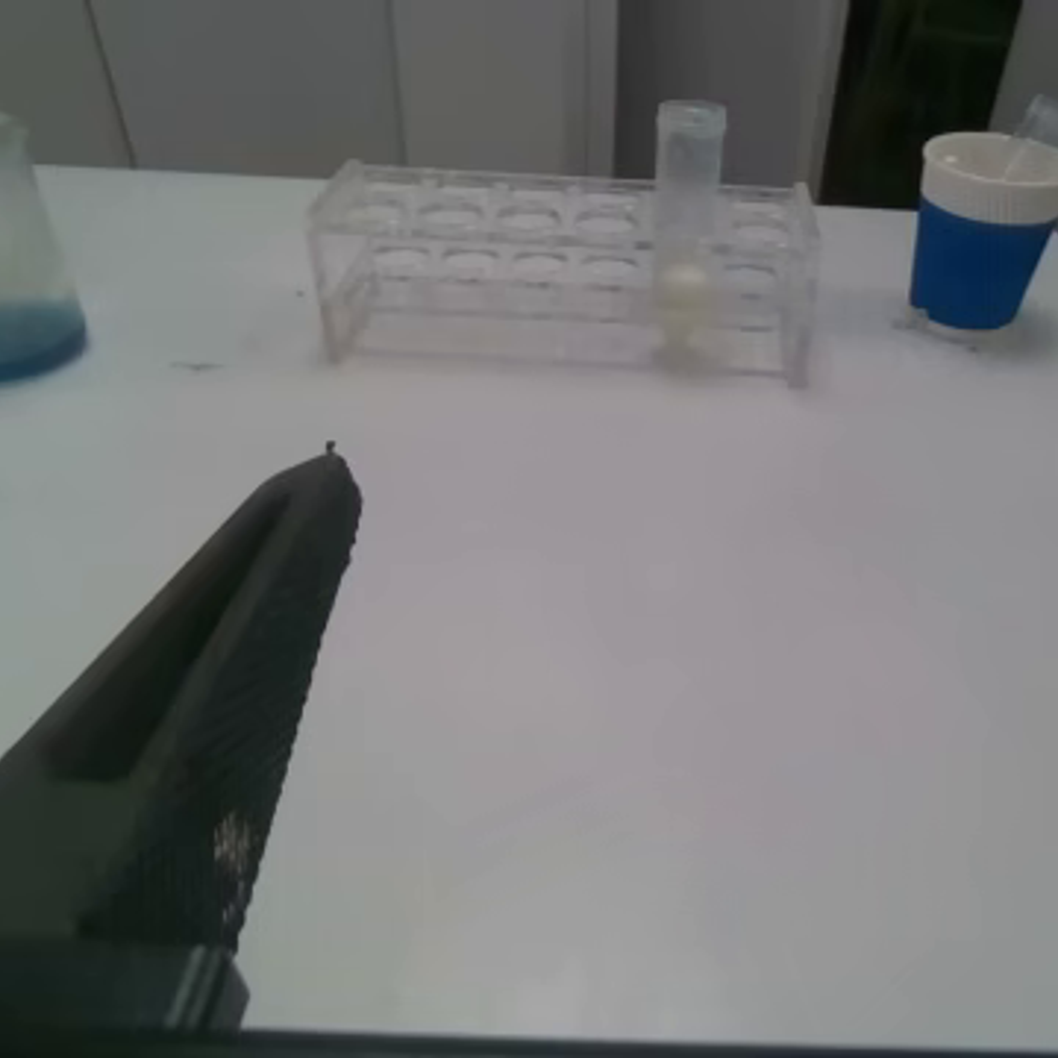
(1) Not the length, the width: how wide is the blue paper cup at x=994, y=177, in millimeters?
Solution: Approx. 64 mm
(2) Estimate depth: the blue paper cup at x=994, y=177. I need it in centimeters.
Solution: Approx. 50.0 cm
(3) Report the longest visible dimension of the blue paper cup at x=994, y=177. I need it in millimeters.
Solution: Approx. 101 mm
